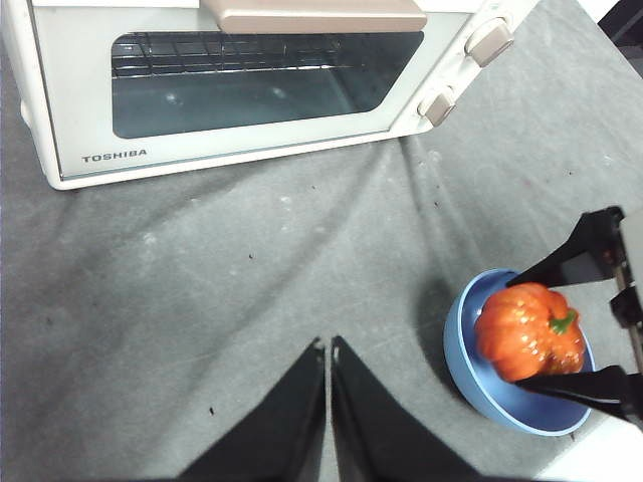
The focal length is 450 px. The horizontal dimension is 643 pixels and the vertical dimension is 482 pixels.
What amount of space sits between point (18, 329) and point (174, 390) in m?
0.106

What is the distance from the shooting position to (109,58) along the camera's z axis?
247 millimetres

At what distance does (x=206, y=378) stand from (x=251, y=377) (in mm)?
32

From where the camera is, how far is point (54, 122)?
0.882 ft

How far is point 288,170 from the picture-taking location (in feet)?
1.448

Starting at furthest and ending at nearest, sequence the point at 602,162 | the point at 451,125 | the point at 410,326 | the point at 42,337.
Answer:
the point at 602,162, the point at 451,125, the point at 410,326, the point at 42,337

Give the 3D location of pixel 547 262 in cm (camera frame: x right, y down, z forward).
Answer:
(17.0, 1.6, 35.7)

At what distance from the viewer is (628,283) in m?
0.302

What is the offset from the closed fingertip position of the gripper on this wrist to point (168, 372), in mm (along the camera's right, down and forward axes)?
(-112, 61, 194)

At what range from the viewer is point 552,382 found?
32.5 centimetres

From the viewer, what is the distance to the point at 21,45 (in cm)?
21.7

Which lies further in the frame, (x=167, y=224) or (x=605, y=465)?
(x=605, y=465)

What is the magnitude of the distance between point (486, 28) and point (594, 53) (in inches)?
22.76

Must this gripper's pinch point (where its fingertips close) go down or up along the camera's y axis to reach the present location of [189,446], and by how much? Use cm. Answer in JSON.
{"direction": "down", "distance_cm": 10.5}

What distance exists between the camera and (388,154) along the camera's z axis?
504 millimetres

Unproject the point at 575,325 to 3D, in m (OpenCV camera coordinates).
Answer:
(0.190, 0.065, 0.354)

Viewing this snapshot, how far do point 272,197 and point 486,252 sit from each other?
237 mm

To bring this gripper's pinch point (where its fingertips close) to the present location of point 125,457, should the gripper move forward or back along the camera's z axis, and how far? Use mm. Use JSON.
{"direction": "forward", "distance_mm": 162}

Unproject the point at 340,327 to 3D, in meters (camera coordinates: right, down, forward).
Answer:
(0.009, 0.073, 0.382)

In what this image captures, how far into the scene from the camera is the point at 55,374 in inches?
11.49

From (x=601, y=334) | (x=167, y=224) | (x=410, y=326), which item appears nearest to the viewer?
(x=167, y=224)

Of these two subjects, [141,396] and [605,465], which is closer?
[141,396]

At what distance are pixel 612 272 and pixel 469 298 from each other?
0.374 ft

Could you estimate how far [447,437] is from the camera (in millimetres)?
371

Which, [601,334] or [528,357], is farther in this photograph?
[601,334]

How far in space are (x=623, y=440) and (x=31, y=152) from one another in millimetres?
579

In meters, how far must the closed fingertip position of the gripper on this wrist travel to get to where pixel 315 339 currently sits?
0.245
